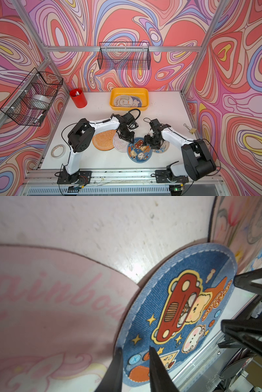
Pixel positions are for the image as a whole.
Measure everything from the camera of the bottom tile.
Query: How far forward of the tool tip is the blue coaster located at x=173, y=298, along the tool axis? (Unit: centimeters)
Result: 2.5 cm.
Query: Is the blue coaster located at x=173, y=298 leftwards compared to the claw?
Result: No.
